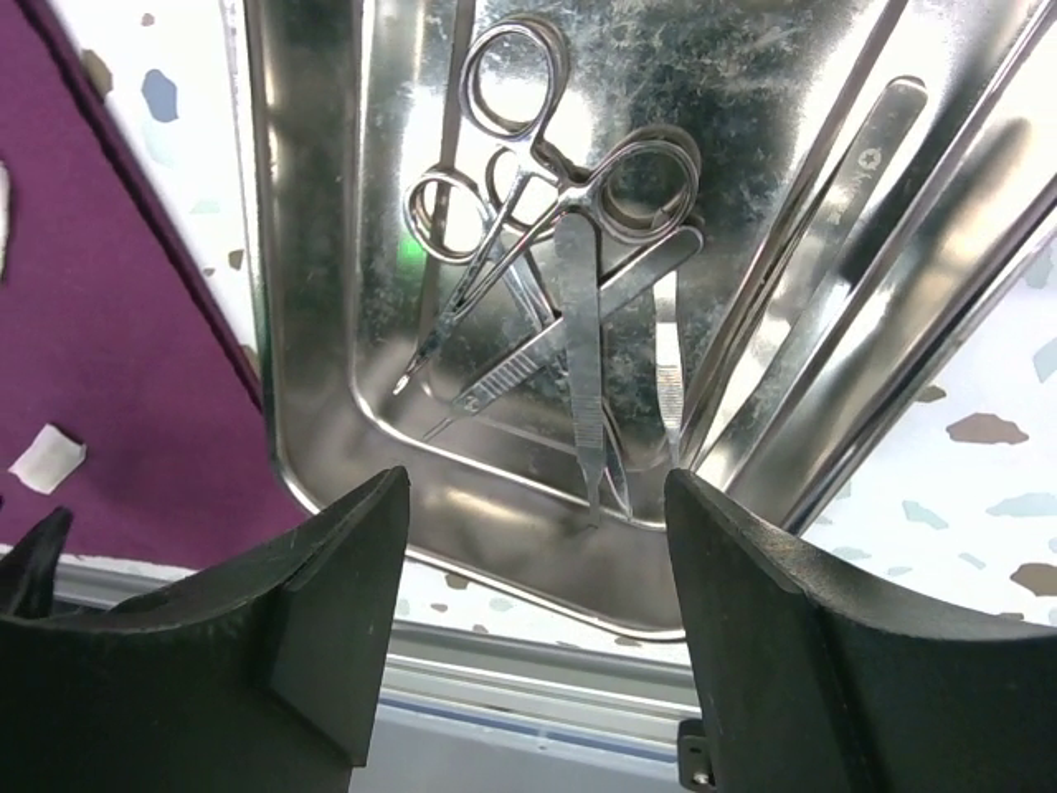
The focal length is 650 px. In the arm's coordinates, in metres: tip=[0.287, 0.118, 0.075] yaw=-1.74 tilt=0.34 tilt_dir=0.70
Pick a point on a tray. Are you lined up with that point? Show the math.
Tray: at (777, 86)
Going straight down, the gripper lands at: (591, 340)
Gap right in the picture ≈ 0.039 m
Gap up in the picture ≈ 0.074 m
Picture right, in the arm's axes = (cos(yaw), sin(yaw)) = (cos(-1.74), sin(-1.74)) = (-0.168, -0.986)
Picture up, in the arm's axes = (-sin(yaw), cos(yaw)) = (0.986, -0.168)
Move = gap right * picture right + gap up * picture up = 0.039 * (-0.168, -0.986) + 0.074 * (0.986, -0.168) = (0.066, -0.051) m
Goal = tip + move = (0.287, 0.118) + (0.066, -0.051) = (0.353, 0.067) m
Distance to move = sqrt(0.066^2 + (-0.051)^2) = 0.083 m
Lined up (within 0.02 m)? 0.083 >= 0.02, so no
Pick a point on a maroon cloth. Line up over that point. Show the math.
Maroon cloth: at (119, 354)
Going straight down, the gripper lands at: (591, 340)
Gap right in the picture ≈ -0.198 m
Gap up in the picture ≈ -0.041 m
Picture right, in the arm's axes = (cos(yaw), sin(yaw)) = (cos(-1.74), sin(-1.74)) = (-0.168, -0.986)
Picture up, in the arm's axes = (-sin(yaw), cos(yaw)) = (0.986, -0.168)
Move = gap right * picture right + gap up * picture up = -0.198 * (-0.168, -0.986) + (-0.041) * (0.986, -0.168) = (-0.007, 0.202) m
Goal = tip + move = (0.287, 0.118) + (-0.007, 0.202) = (0.280, 0.320) m
Distance to move = sqrt((-0.007)^2 + 0.202^2) = 0.202 m
Lined up before the move (within 0.02 m)? 0.202 >= 0.02, so no
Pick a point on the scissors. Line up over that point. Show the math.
Scissors: at (585, 190)
Going straight down, the gripper lands at: (591, 340)
Gap right in the picture ≈ -0.003 m
Gap up in the picture ≈ 0.046 m
Picture right, in the arm's axes = (cos(yaw), sin(yaw)) = (cos(-1.74), sin(-1.74)) = (-0.168, -0.986)
Picture up, in the arm's axes = (-sin(yaw), cos(yaw)) = (0.986, -0.168)
Move = gap right * picture right + gap up * picture up = -0.003 * (-0.168, -0.986) + 0.046 * (0.986, -0.168) = (0.046, -0.005) m
Goal = tip + move = (0.287, 0.118) + (0.046, -0.005) = (0.333, 0.113) m
Distance to move = sqrt(0.046^2 + (-0.005)^2) = 0.046 m
Lined up before the move (within 0.02 m)? 0.046 >= 0.02, so no
